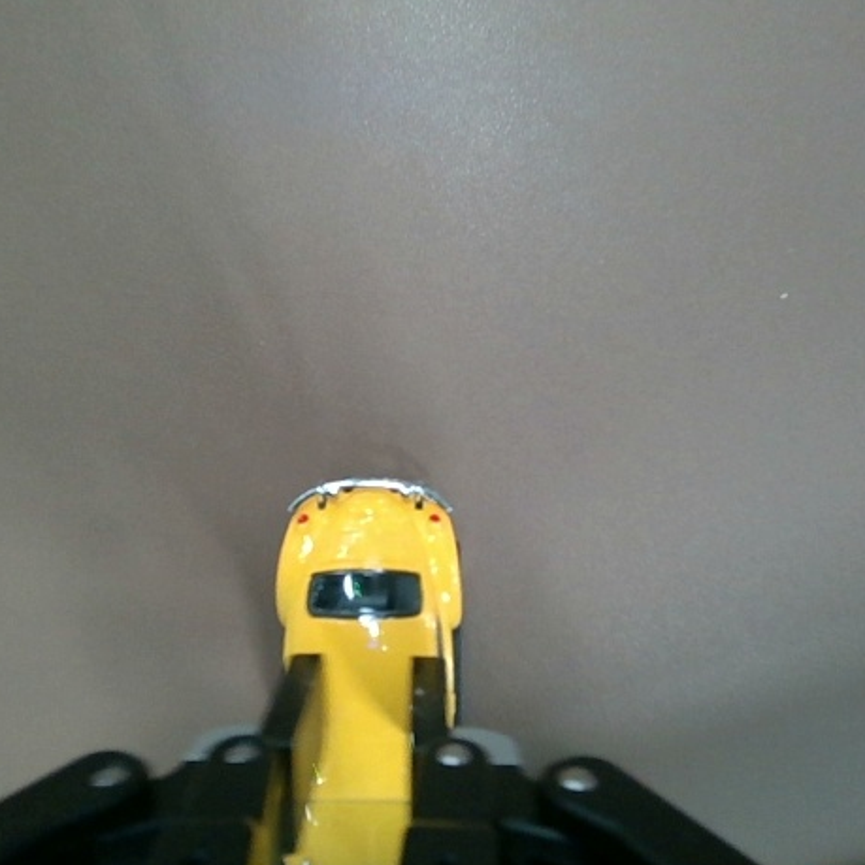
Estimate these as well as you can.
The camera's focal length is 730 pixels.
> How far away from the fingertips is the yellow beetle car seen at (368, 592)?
roughly 27 millimeters
